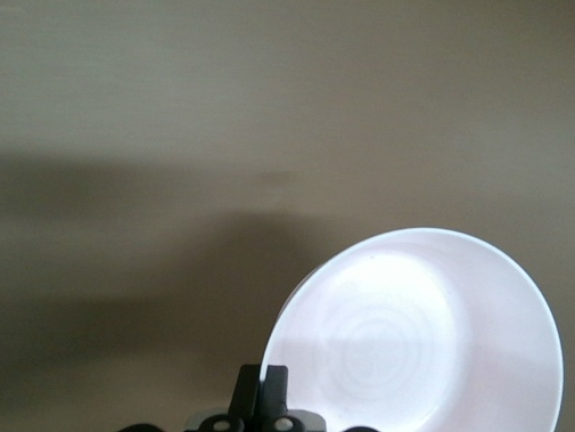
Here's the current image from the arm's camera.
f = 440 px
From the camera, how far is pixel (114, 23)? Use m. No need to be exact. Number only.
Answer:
0.23
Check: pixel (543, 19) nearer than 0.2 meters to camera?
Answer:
no
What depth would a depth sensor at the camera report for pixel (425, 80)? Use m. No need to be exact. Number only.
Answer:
0.30
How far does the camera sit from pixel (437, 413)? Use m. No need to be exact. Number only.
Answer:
0.20
